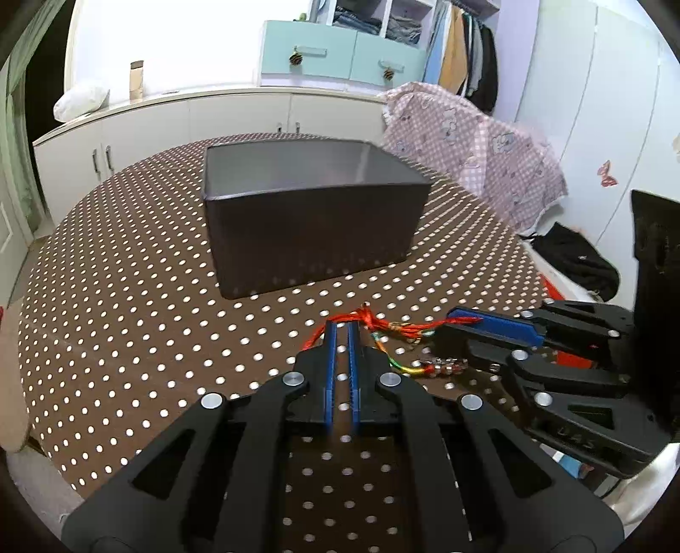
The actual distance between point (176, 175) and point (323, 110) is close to 78.4 cm.
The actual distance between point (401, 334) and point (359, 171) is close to 9.8 cm.
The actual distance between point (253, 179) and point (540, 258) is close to 118.6 cm.
